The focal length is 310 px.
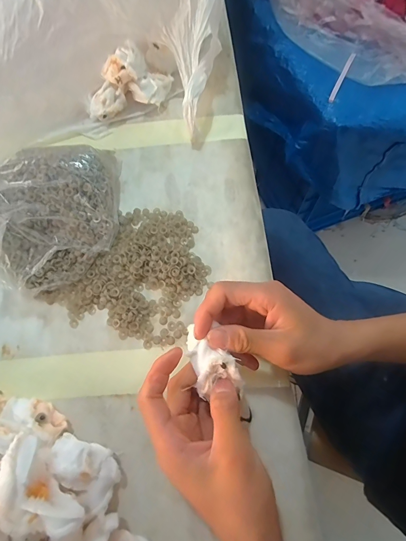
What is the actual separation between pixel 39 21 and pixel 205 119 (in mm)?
218

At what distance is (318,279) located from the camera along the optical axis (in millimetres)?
428

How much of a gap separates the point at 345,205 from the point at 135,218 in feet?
2.21

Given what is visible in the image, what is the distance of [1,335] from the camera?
347 millimetres

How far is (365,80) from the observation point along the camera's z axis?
2.126ft

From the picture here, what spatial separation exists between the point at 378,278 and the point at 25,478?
3.694 feet

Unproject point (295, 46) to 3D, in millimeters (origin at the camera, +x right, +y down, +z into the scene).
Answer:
(207, -502, 693)

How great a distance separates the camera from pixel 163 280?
0.34 metres

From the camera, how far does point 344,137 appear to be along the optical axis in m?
0.67

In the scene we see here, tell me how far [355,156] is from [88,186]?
0.66 metres

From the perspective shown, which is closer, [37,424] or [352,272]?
[37,424]

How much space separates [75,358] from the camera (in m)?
0.33

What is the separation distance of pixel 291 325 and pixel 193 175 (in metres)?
0.23

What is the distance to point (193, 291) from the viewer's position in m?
0.34

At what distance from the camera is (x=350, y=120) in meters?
0.64

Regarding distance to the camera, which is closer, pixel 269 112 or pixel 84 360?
pixel 84 360

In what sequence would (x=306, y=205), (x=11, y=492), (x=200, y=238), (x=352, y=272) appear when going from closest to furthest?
(x=11, y=492) < (x=200, y=238) < (x=306, y=205) < (x=352, y=272)

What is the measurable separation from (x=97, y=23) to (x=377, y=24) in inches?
23.85

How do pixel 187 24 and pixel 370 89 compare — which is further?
pixel 370 89

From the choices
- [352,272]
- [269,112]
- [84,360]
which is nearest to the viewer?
[84,360]

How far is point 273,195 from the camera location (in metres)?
1.09

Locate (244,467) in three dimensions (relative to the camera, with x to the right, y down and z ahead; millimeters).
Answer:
(28, 132, 208)

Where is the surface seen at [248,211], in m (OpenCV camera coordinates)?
(0.055, -0.071, 0.373)
